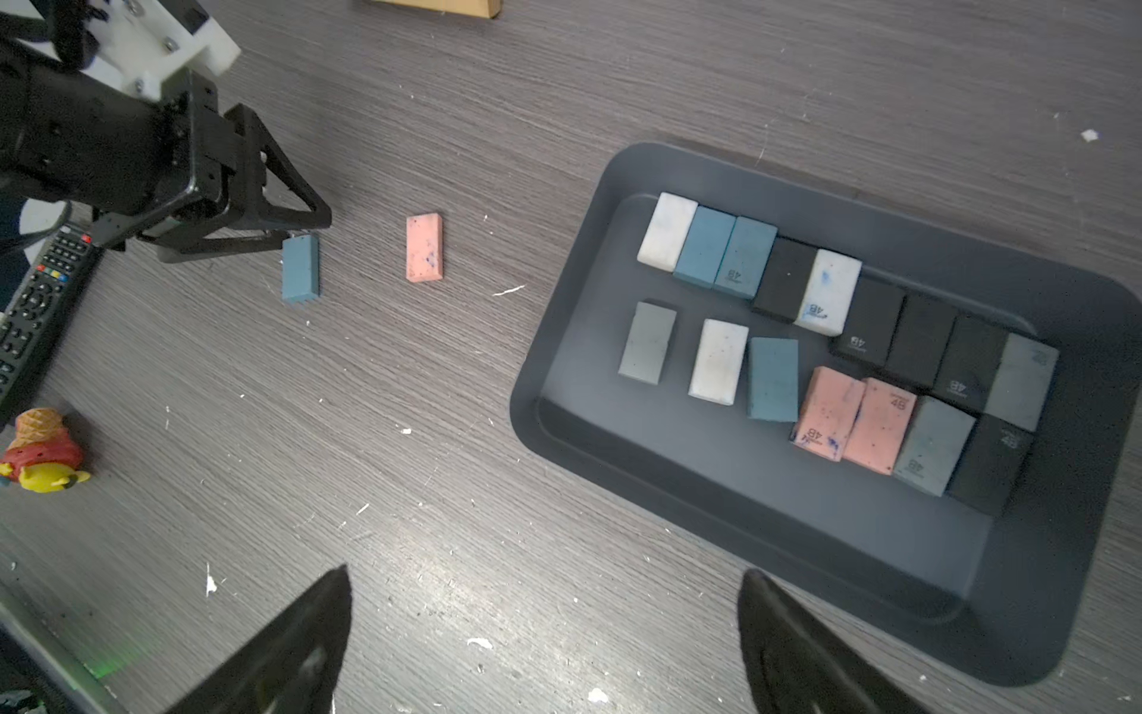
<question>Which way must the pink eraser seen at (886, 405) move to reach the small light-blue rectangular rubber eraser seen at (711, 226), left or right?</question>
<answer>Left</answer>
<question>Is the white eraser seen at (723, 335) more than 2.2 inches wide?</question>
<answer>No</answer>
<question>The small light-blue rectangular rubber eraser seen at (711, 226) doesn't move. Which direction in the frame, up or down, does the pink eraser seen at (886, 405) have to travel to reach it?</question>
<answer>Up</answer>
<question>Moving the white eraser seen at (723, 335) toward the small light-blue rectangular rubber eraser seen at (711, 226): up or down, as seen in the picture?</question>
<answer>Up</answer>
